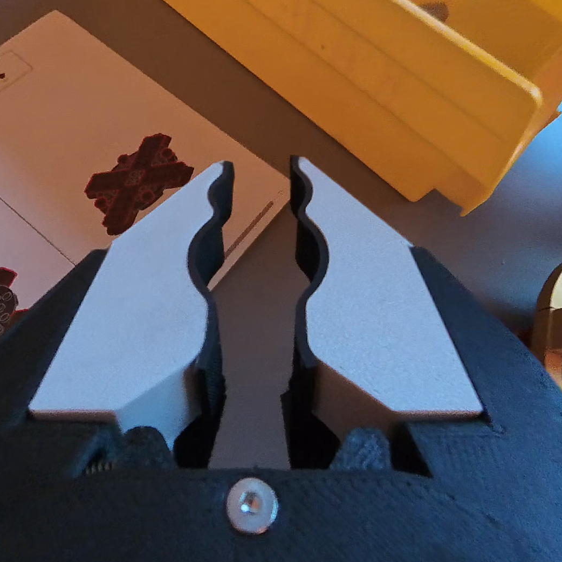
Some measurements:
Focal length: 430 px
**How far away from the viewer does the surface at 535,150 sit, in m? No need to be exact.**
Estimated at 0.24 m.

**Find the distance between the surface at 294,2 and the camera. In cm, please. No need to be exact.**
That's 16 cm.

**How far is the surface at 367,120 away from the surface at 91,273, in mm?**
They're about 147 mm apart.

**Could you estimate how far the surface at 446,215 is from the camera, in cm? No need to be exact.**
22 cm or so.

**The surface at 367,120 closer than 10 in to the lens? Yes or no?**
yes

